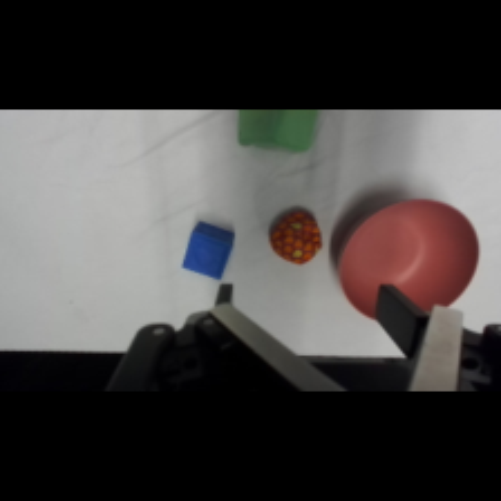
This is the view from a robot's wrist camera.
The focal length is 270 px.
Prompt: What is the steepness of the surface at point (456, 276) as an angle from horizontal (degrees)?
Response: 64

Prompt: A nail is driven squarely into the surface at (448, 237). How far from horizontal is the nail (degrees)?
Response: 29

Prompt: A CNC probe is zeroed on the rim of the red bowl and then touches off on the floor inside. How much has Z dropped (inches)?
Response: 2

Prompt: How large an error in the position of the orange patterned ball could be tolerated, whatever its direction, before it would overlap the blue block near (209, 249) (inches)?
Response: 2

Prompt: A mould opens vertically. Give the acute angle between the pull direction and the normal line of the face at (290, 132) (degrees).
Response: 30

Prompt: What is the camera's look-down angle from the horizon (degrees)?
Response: 71

